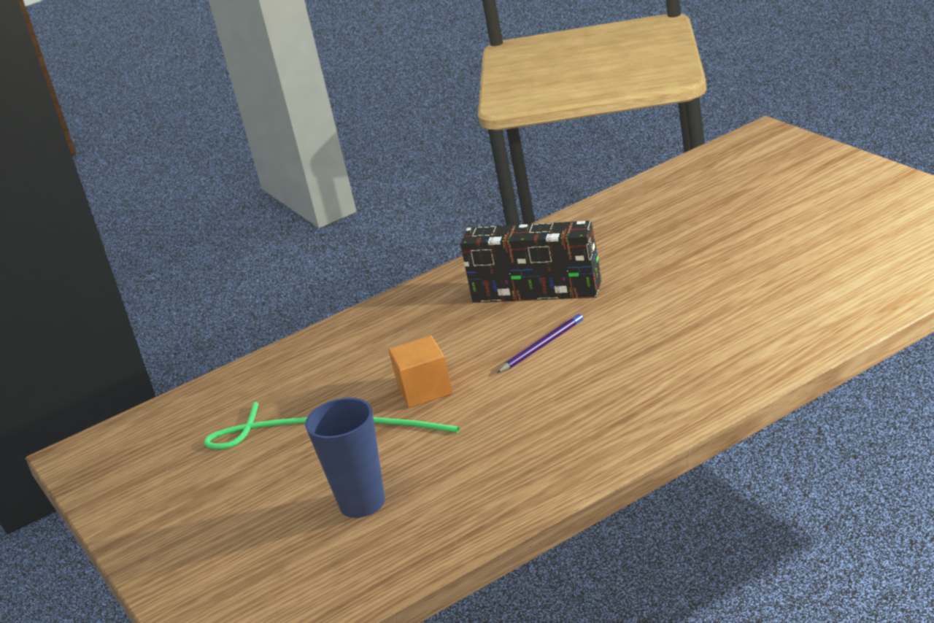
The z-distance from the camera to pixel [501, 25] is 4.62 m.
In camera coordinates, the block near [420, 371] has a depth of 1.68 m.
Measured in 3D, the distance from the block near [420, 371] to the cup near [348, 454] is 0.22 m.
distance from the box near [531, 262] to pixel [456, 246] is roughly 1.58 m
